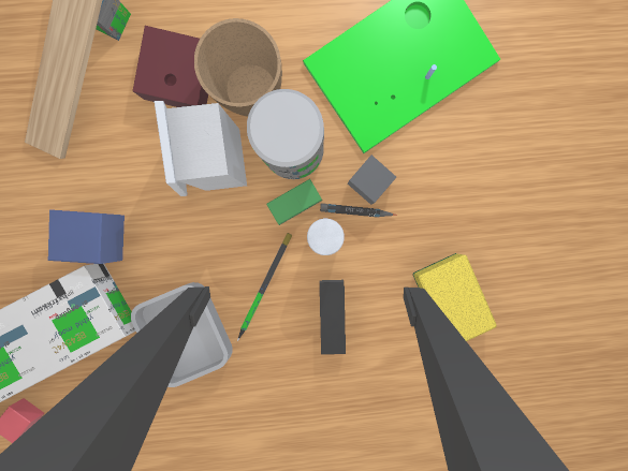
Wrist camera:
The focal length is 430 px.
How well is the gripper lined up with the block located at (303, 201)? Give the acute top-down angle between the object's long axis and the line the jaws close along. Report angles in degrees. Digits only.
30
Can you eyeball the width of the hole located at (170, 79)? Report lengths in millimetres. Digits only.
14
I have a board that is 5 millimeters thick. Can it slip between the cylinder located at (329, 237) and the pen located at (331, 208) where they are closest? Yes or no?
Yes.
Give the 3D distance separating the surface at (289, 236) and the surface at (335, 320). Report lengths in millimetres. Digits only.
115
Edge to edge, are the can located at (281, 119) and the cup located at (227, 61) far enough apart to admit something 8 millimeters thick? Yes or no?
No.
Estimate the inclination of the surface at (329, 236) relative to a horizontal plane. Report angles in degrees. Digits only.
0
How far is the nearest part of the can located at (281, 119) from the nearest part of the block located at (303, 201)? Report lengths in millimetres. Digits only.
5
